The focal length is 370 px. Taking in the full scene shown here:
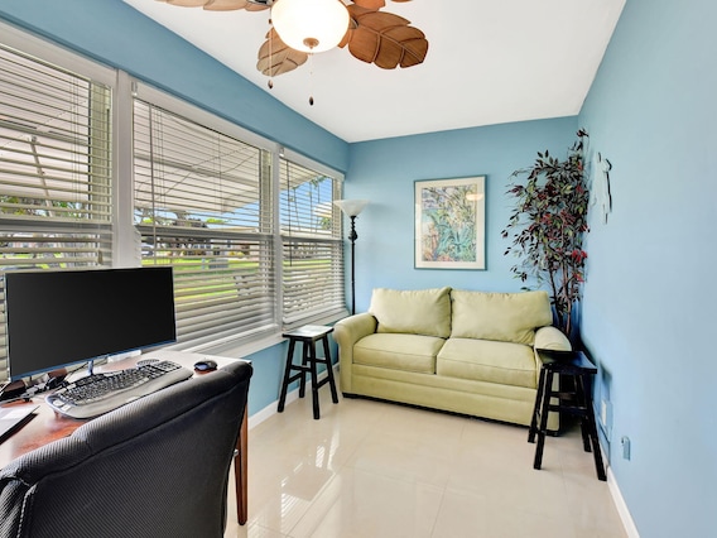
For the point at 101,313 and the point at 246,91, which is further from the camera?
the point at 246,91

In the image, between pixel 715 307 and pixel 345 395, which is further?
pixel 345 395

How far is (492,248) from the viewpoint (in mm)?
3672

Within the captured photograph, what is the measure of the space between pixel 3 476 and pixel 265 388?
254 cm

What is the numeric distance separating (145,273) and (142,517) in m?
1.24

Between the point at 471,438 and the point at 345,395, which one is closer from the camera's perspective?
the point at 471,438

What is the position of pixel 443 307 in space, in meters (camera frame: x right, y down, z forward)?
(0.81, 0.37, 3.51)

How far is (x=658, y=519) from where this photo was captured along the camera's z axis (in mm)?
1402

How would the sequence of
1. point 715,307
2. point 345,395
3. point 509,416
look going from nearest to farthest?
point 715,307 < point 509,416 < point 345,395

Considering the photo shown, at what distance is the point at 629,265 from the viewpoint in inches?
71.5

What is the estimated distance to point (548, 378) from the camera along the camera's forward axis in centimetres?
232

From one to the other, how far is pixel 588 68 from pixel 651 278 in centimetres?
179

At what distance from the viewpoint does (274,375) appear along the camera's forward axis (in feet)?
9.83

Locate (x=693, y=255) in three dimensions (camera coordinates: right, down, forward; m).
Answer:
(1.06, -0.04, 1.17)

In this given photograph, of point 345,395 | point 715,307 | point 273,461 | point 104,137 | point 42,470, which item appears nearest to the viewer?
point 42,470

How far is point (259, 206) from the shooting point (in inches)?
117

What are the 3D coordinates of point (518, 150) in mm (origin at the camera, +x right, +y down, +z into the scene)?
(1533, -1135, 3556)

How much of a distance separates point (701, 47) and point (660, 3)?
494 mm

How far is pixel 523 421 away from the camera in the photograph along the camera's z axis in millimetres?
2701

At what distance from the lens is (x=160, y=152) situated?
7.04 feet

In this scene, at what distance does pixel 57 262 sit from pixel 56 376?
50 cm

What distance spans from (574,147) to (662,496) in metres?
2.89

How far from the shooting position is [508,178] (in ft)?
11.8
